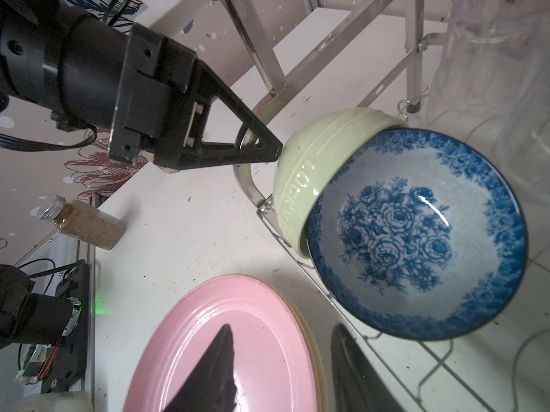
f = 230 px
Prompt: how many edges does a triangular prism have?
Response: Nine edges

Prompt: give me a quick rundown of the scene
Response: A white tabletop has a wire rack on the right holding bowls, with a plate lying nearby. A black robot arm reaches in from the upper left, and a small jar and some electronics sit along the left side. The dark gripper fingers of the camera's own arm show at the bottom edge.

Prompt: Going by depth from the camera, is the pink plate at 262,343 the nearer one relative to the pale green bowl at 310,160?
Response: no

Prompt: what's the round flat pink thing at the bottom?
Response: It's a plate.

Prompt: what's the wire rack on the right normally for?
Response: It's normally used to hold and drain dishes.

